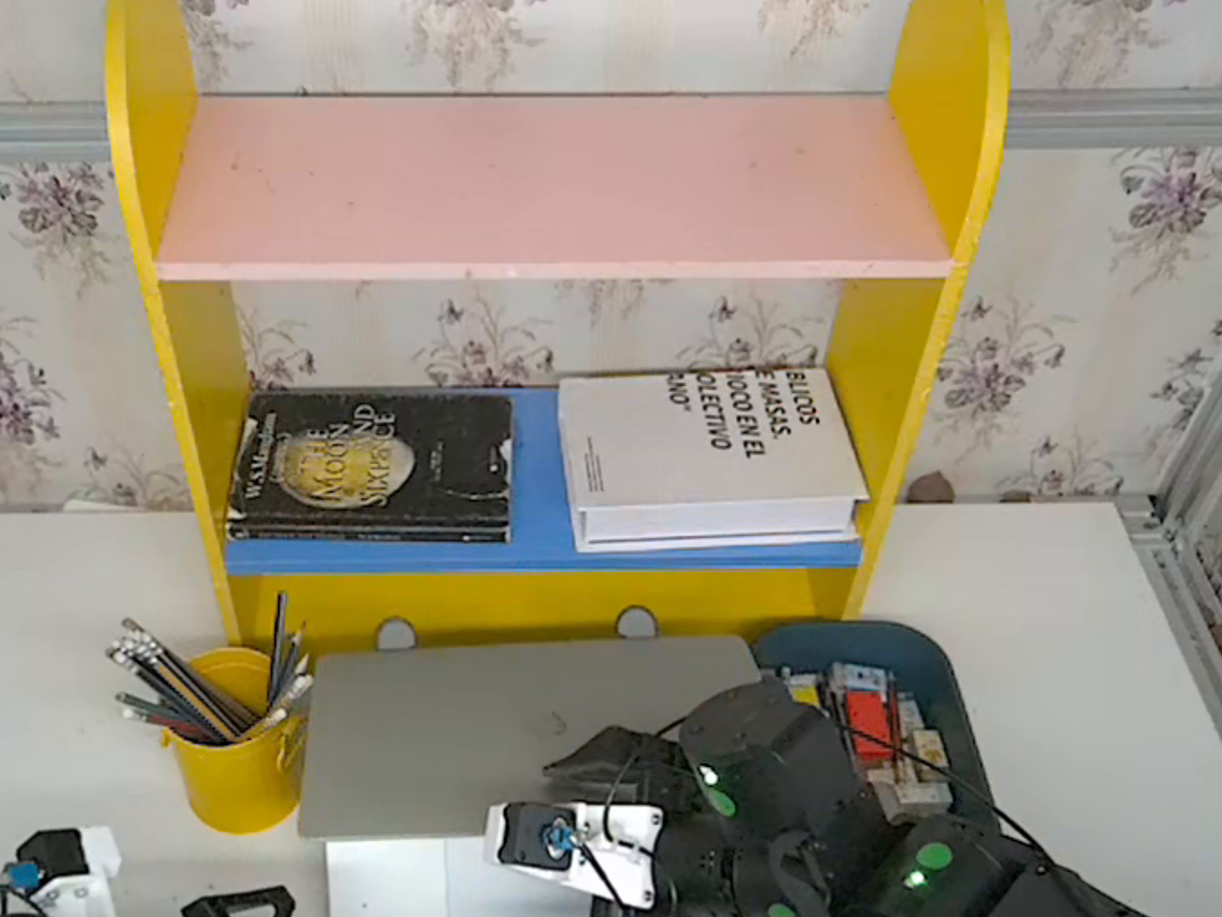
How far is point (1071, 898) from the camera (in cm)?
54.7
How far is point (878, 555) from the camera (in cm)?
100.5
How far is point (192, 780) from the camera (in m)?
0.996
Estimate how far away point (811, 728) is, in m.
0.593
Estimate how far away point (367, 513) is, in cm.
100.6
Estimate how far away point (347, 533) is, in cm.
99.3
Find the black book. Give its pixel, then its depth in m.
(435, 468), 1.036 m
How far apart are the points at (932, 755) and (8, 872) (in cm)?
67.9
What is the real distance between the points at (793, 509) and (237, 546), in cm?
42.3
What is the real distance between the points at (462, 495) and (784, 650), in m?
0.283
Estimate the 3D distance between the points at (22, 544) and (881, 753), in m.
0.794
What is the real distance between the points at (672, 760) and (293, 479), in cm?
43.1
